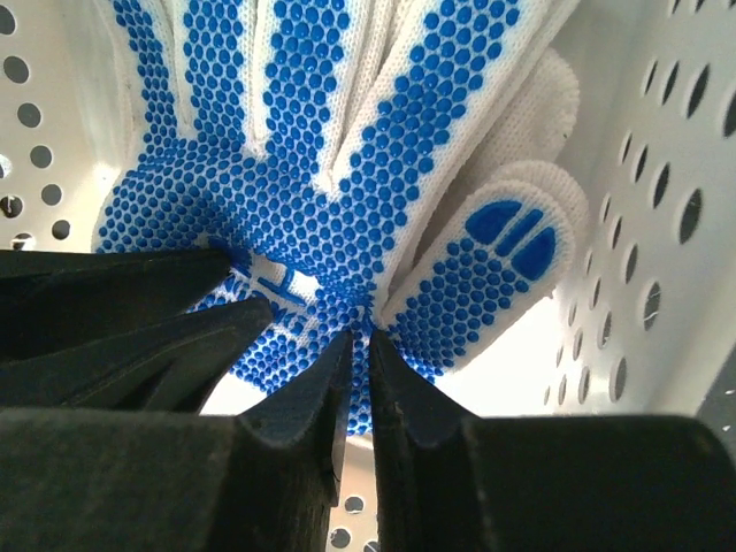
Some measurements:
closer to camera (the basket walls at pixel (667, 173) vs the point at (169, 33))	basket walls at pixel (667, 173)
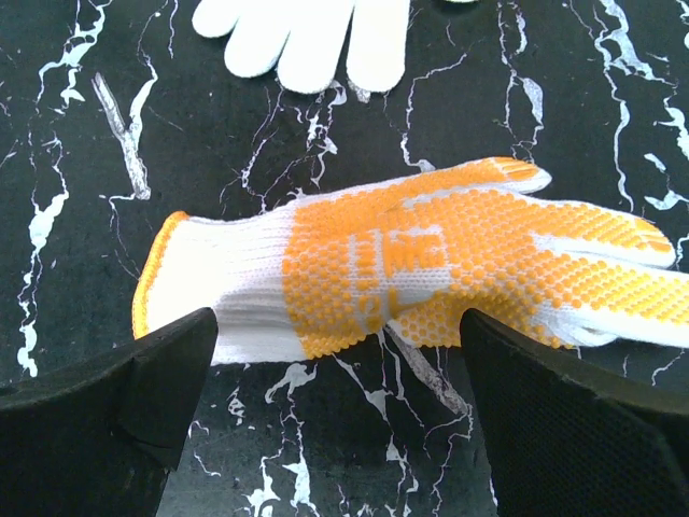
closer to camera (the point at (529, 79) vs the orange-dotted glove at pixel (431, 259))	orange-dotted glove at pixel (431, 259)
